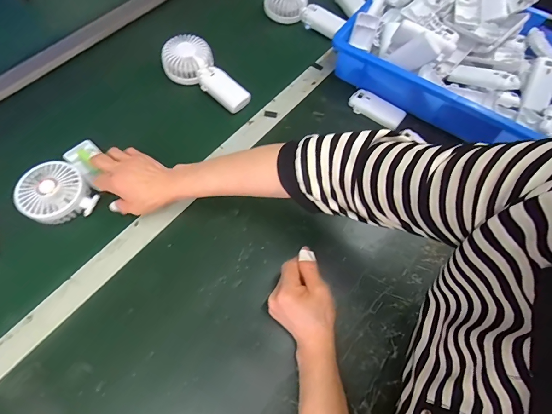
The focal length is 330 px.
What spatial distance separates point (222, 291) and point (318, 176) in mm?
201

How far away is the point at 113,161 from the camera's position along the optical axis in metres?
0.446

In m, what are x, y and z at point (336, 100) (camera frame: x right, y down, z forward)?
(0.108, -0.191, 0.587)

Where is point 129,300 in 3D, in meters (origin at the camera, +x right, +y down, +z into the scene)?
(-0.189, 0.121, 0.419)

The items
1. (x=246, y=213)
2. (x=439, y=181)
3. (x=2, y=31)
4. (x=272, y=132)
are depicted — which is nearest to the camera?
(x=439, y=181)

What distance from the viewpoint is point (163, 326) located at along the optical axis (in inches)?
16.00

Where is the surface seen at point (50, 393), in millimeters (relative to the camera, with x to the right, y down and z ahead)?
(-257, 213, 369)

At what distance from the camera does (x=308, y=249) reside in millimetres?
396

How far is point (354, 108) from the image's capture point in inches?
22.66

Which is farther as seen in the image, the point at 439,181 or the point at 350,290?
the point at 350,290

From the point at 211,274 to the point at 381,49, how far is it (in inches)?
18.29

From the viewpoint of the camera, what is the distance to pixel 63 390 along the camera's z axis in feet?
1.219

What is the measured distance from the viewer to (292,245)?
0.458 m

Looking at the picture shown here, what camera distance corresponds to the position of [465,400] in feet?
0.806

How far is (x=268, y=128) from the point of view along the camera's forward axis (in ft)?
1.795

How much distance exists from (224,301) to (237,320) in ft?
0.096

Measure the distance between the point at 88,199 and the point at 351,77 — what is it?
470 mm

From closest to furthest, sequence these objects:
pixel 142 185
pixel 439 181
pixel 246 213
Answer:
pixel 439 181 → pixel 142 185 → pixel 246 213

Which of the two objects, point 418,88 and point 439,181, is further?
point 418,88

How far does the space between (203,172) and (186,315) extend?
18.3 cm

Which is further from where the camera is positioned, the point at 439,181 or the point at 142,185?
the point at 142,185

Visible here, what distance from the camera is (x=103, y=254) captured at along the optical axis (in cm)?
44.5

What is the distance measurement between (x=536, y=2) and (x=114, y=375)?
86.1cm
